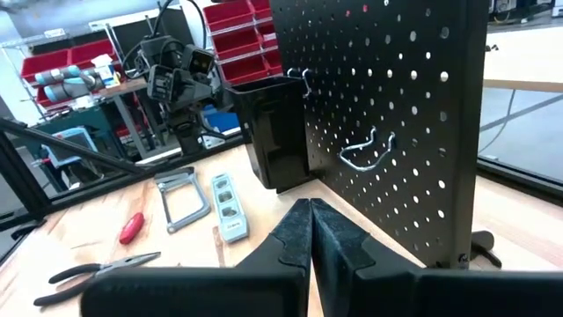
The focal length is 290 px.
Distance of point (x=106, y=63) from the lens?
Maybe 2342mm.
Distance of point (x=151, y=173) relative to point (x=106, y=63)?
Straight line: 2163mm.
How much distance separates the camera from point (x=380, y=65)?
The camera is 226mm from point (x=380, y=65).
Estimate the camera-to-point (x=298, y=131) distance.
Maybe 365mm.
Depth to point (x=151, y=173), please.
About 701mm.
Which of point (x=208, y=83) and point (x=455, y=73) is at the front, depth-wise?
Point (x=455, y=73) is the nearer one.
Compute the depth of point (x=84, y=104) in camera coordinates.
2335mm.
